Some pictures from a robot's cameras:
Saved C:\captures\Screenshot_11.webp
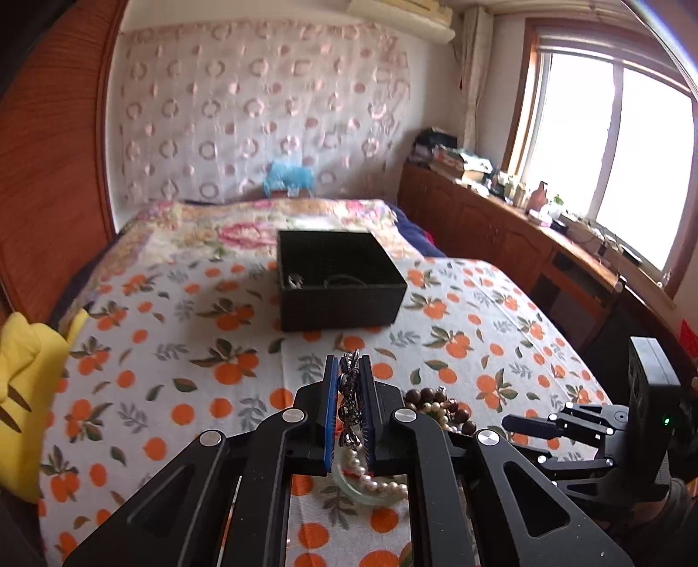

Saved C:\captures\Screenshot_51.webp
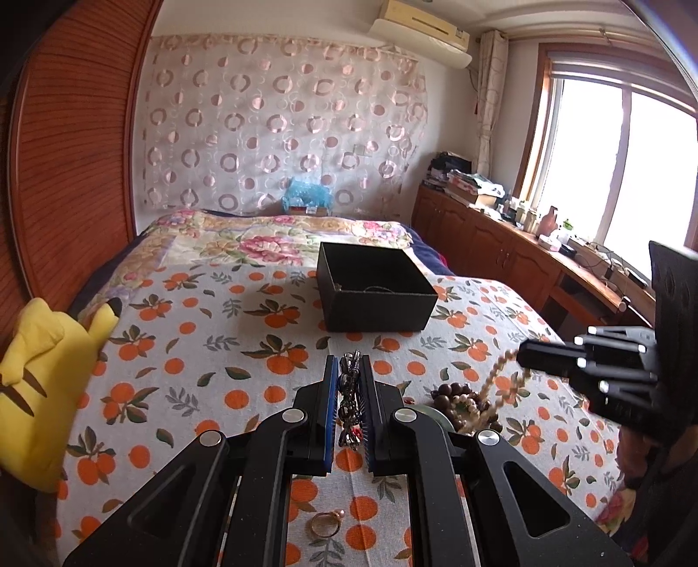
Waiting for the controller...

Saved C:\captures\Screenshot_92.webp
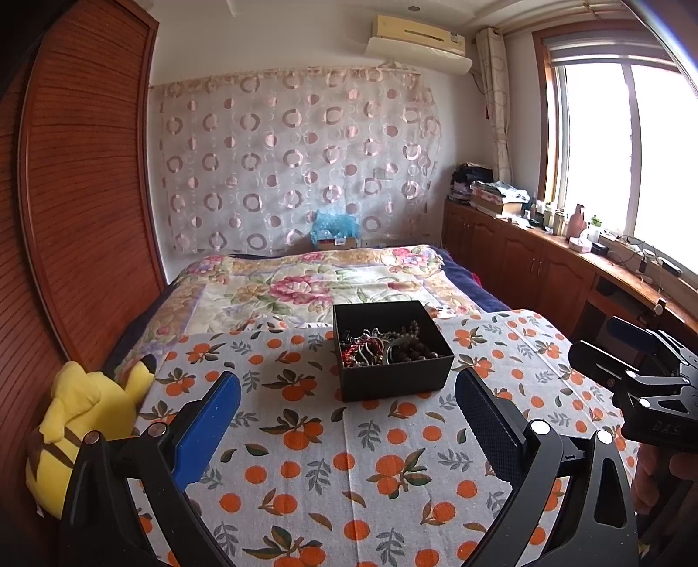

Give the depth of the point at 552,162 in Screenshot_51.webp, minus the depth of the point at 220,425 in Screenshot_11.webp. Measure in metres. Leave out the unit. 1.25
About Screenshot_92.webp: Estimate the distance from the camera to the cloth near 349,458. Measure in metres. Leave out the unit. 0.23
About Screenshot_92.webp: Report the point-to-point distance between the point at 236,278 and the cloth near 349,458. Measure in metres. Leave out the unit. 1.18
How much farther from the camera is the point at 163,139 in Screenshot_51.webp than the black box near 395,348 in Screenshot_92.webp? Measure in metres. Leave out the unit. 1.06
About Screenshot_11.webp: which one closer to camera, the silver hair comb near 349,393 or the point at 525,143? silver hair comb near 349,393
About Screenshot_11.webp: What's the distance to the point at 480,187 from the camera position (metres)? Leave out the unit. 1.55
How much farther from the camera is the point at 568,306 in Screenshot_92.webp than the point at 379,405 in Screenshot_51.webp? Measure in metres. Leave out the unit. 0.98
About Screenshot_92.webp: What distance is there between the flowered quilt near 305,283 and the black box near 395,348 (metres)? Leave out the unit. 0.91
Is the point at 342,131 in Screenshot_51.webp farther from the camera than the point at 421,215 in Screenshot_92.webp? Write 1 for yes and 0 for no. 0
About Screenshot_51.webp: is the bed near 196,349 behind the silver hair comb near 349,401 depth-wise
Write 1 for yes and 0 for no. 1
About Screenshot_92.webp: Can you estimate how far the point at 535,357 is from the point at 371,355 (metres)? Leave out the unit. 0.27
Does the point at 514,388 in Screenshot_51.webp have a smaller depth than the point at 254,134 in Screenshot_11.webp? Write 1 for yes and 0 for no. 1
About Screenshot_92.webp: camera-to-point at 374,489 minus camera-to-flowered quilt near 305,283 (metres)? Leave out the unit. -1.01
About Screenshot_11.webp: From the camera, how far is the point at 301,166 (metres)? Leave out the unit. 1.91
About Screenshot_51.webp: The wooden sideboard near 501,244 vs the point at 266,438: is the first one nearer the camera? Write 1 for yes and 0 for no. 0
